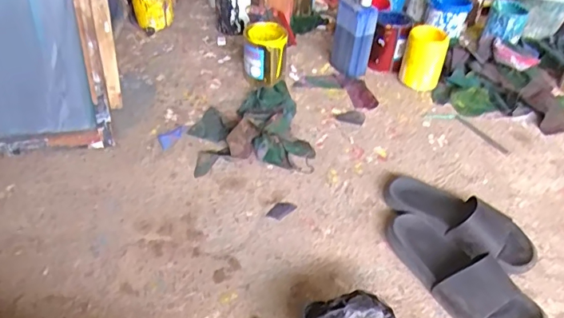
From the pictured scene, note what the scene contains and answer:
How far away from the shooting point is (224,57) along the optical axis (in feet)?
4.279

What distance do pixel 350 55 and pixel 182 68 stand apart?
0.427 meters

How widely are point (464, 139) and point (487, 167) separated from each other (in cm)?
9.5

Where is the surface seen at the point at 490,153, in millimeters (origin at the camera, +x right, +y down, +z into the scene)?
(455, -11, 1050)

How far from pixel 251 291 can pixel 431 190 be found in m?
0.404

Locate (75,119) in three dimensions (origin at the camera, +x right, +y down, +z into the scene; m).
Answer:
(-0.439, -0.084, 1.025)

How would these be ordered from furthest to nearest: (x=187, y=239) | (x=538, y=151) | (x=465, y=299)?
(x=538, y=151), (x=187, y=239), (x=465, y=299)

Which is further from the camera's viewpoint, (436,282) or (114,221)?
(114,221)

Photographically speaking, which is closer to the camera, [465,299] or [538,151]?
[465,299]

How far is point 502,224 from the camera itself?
83.5 centimetres

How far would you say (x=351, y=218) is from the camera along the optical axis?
0.910m

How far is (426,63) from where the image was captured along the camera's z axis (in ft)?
3.836

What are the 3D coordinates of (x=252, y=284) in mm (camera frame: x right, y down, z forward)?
(-48, 206, 796)

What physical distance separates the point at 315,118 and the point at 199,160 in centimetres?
29.3

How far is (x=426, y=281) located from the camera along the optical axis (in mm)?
796

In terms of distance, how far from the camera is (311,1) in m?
1.443

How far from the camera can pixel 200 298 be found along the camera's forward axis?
775mm

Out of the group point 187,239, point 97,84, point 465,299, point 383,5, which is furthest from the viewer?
point 383,5

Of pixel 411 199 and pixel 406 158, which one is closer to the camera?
pixel 411 199

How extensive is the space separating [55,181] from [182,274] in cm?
34.3

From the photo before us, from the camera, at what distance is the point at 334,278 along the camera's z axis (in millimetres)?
809

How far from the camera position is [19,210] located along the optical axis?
0.871 meters

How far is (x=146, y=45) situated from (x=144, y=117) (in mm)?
321
